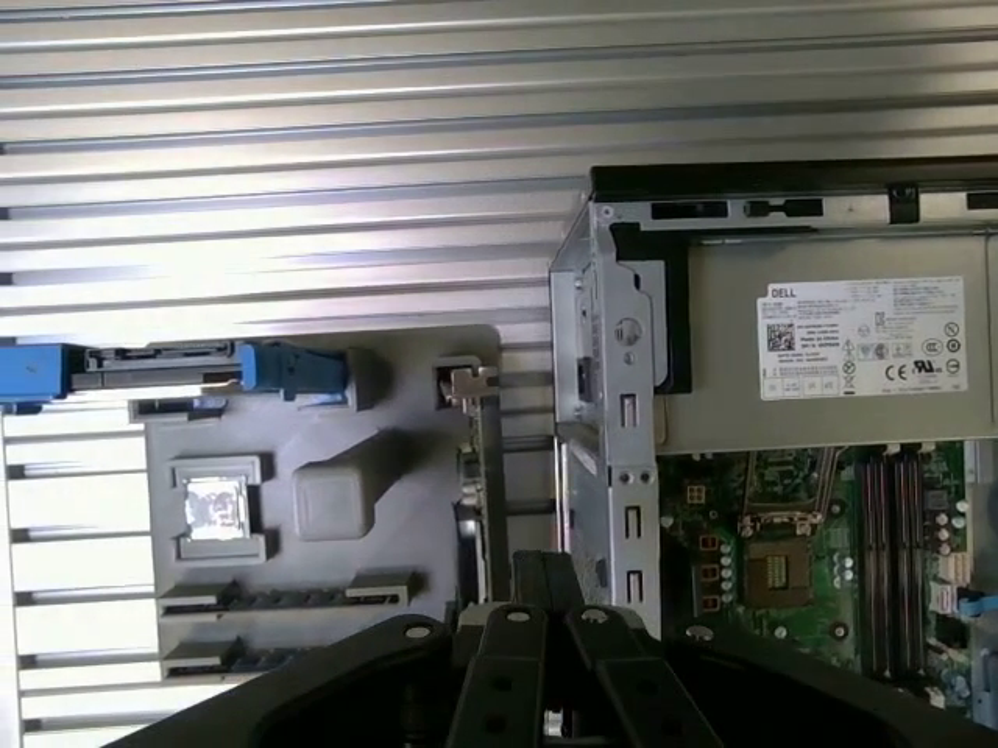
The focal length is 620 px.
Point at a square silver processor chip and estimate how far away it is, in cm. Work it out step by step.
Position in the image: (215, 502)
Opposite edges: (214, 477), (219, 539)
Span in pixels = sqrt((219 - 214)^2 + (539 - 477)^2) = 62 px
Actual span ≈ 3.7 cm
Depth = focal length * actual span / span in pixels = 620 * 3.7 / 62 = 37.0 cm
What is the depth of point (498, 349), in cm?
37.6
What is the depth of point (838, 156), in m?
0.38
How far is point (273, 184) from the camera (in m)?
0.38
